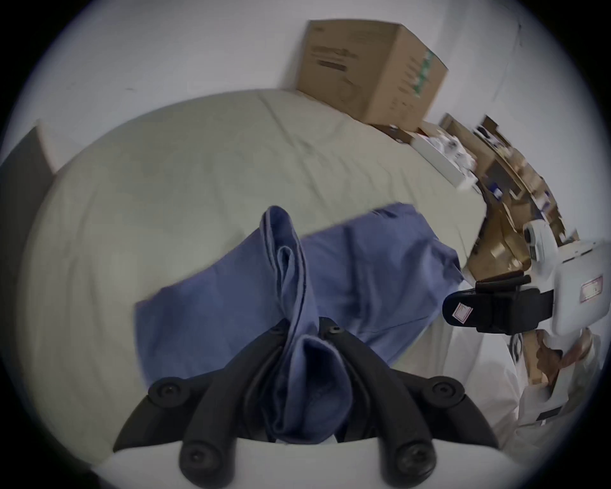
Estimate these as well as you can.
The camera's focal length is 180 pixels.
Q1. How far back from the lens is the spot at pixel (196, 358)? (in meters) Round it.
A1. 0.13 m

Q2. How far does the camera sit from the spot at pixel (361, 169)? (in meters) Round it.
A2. 0.35 m

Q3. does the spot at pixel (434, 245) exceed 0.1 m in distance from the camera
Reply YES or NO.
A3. YES

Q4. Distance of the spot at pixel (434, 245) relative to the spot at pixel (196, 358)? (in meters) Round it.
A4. 0.33 m

